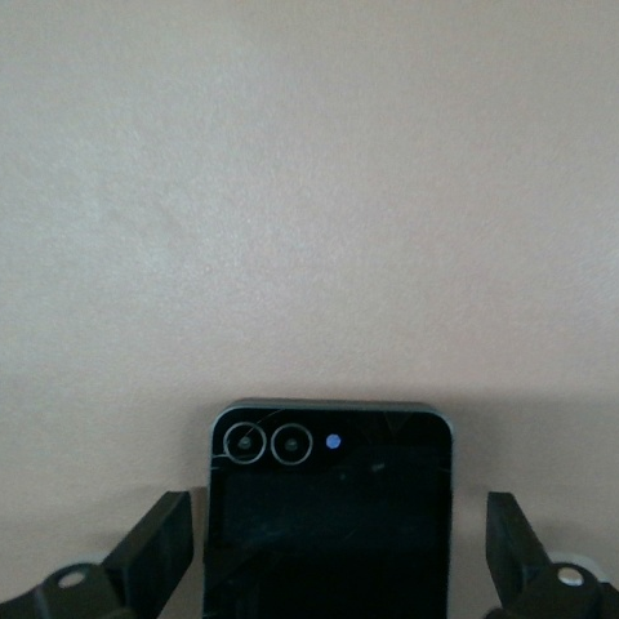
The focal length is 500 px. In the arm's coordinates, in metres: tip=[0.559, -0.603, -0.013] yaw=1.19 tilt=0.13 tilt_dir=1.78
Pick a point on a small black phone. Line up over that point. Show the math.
Small black phone: pixel (330, 529)
Where the gripper would land: (340, 503)
Gap right in the picture ~ -0.004 m
Gap up in the picture ~ 0.002 m
Picture right, in the arm's axes = (cos(yaw), sin(yaw)) = (cos(1.19), sin(1.19)) = (0.372, 0.928)
Picture up, in the arm's axes = (-sin(yaw), cos(yaw)) = (-0.928, 0.372)
Move = gap right * picture right + gap up * picture up = -0.004 * (0.372, 0.928) + 0.002 * (-0.928, 0.372) = (-0.003, -0.003) m
Goal = tip + move = (0.559, -0.603) + (-0.003, -0.003) = (0.556, -0.606) m
Length of the move = sqrt((-0.003)**2 + (-0.003)**2) = 0.004 m
Lined up before the move (within 0.02 m)? 0.004 < 0.02, so yes
